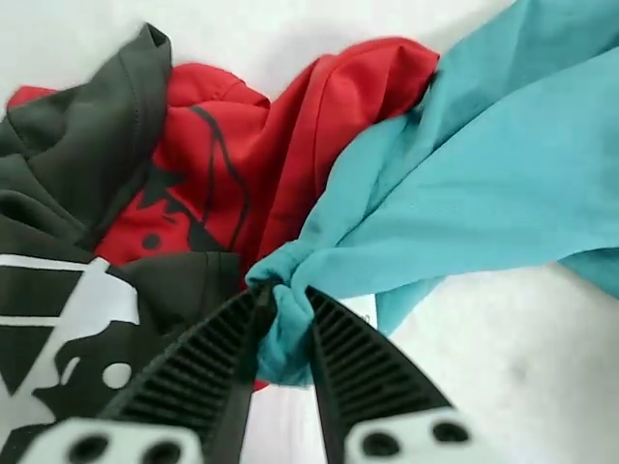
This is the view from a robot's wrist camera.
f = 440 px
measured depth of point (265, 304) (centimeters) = 12.0
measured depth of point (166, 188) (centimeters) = 23.7
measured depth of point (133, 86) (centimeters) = 20.9
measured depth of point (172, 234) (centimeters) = 22.9
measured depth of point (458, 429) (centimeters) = 7.5
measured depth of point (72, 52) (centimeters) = 25.7
